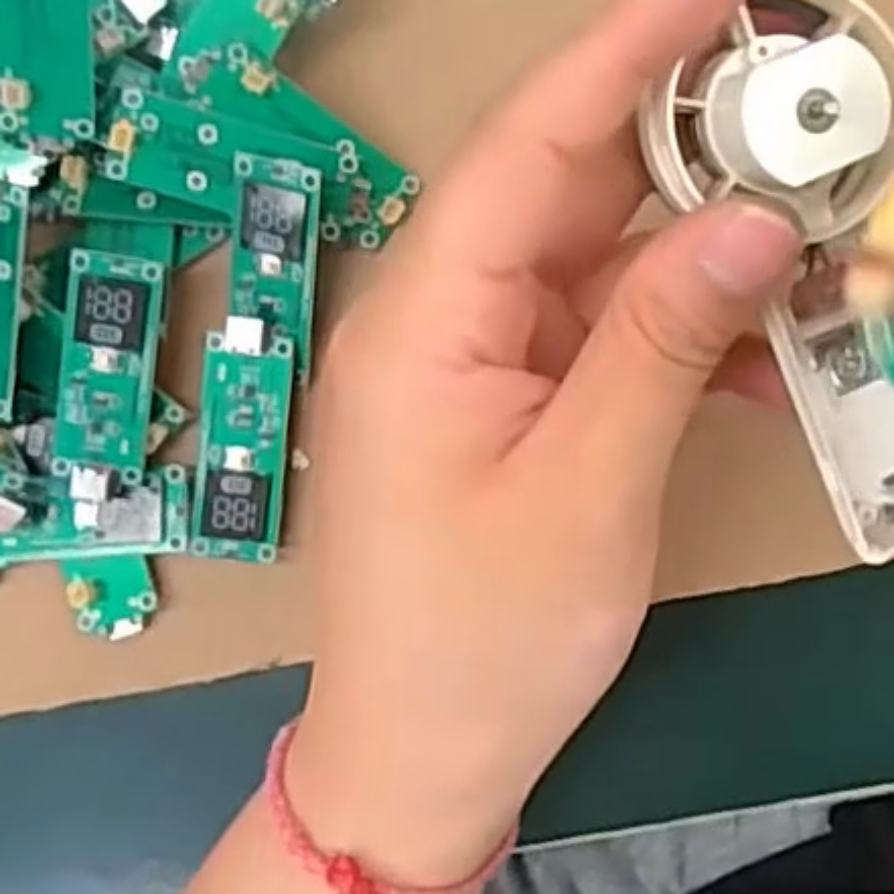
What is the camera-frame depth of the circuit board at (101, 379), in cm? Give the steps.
Opposite edges: (119, 255), (95, 473)
True size across the view: about 4.6 cm
Size in the image = sqrt((119 - 95)^2 + (473 - 255)^2) = 219 px
Focal length: about 1200 px
Distance from the camera = focal length * true size / size in the image = 1200 * 4.6 / 219 = 25.2 cm
